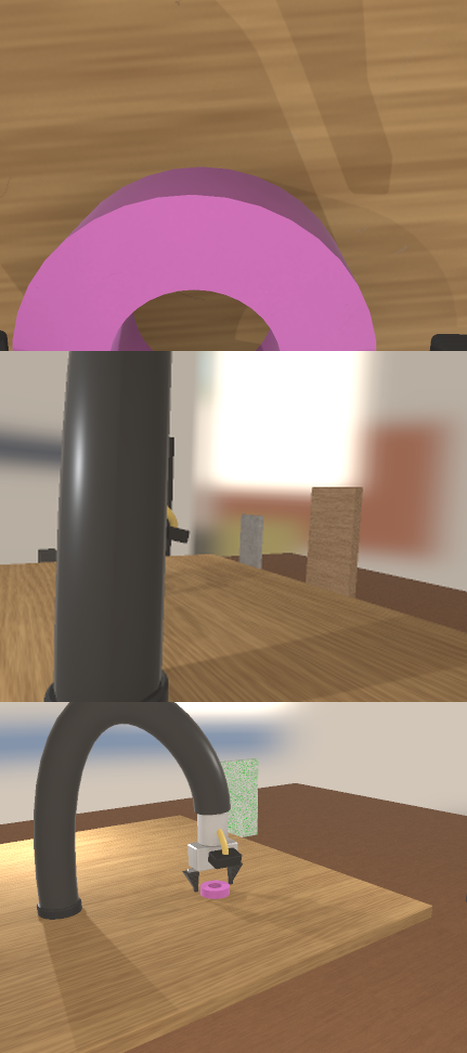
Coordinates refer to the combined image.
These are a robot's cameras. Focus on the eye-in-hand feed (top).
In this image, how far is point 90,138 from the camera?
0.296 ft

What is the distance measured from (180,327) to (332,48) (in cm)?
7.0

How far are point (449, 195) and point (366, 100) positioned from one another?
0.092 ft

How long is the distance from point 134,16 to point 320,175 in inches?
1.95

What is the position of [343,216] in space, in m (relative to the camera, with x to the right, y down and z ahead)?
(0.024, 0.009, 0.094)

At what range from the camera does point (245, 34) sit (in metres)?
0.08

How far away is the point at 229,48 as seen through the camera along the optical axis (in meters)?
0.09

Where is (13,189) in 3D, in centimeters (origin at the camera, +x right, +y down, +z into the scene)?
(-4.7, 0.3, 9.3)

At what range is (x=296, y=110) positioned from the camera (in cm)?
8.8

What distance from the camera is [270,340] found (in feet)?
0.32

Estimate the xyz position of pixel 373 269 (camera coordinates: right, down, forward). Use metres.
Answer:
(0.031, 0.021, 0.098)

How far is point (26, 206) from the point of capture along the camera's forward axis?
0.09m

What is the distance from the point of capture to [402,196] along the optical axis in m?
0.09

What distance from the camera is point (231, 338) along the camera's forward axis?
0.336 ft

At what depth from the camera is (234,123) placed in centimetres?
8.9
